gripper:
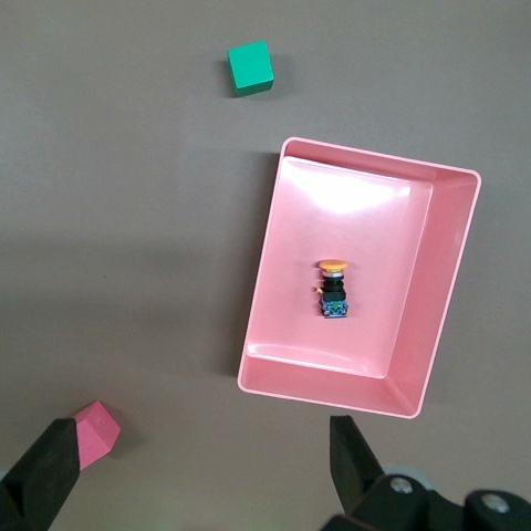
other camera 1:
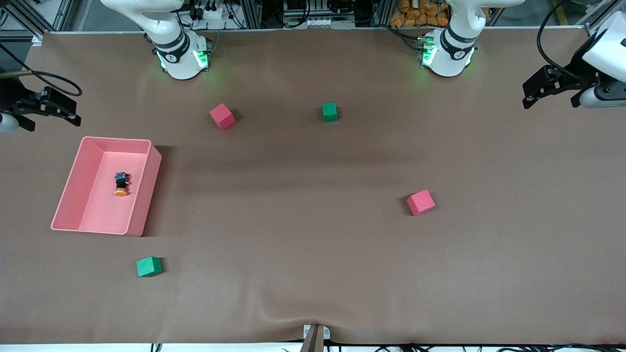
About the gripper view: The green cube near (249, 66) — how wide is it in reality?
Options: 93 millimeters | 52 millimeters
52 millimeters
